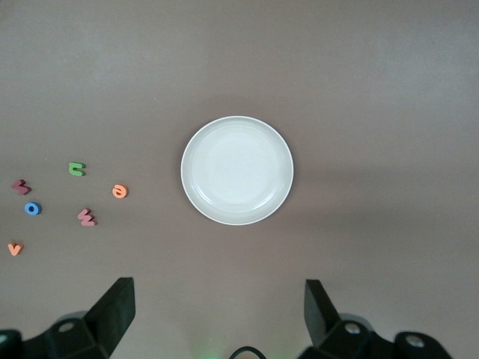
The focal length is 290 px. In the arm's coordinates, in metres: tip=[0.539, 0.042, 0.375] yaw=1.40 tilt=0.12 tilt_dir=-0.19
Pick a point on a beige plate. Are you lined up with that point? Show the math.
Beige plate: pixel (236, 169)
Going straight down, the gripper lands at: (233, 165)
Error right in the image ≈ 0.006 m
Error up in the image ≈ -0.007 m
Image right, in the arm's axes = (cos(yaw), sin(yaw)) = (cos(1.40), sin(1.40)) = (0.170, 0.985)
Image up, in the arm's axes = (-sin(yaw), cos(yaw)) = (-0.985, 0.170)
Move = error right · image right + error up · image up = 0.006 · (0.170, 0.985) + (-0.007) · (-0.985, 0.170) = (0.008, 0.005) m
Goal = tip + move = (0.539, 0.042) + (0.008, 0.005) = (0.547, 0.047) m
Length of the move = √(0.008² + 0.005²) = 0.009 m
Lined up (within 0.02 m)? 0.009 < 0.02, so yes
